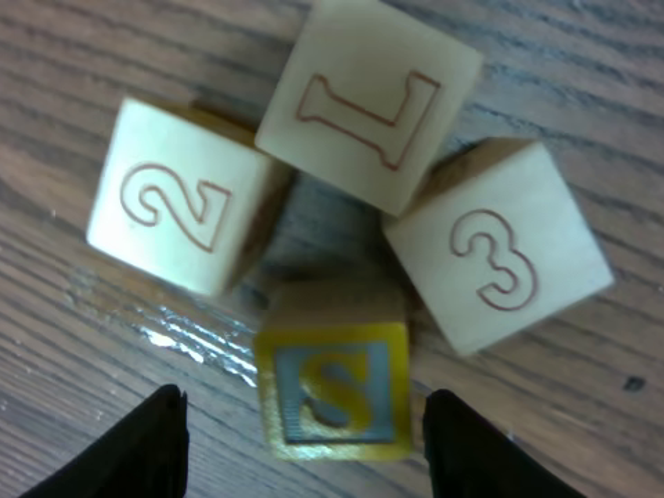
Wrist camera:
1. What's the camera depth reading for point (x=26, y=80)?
11 centimetres.
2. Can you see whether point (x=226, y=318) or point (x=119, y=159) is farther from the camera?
Point (x=226, y=318).
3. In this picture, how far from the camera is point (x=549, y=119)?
10 centimetres.
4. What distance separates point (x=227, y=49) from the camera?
10 centimetres.
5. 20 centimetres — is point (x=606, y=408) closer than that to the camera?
Yes.
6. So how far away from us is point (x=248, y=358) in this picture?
12 centimetres.
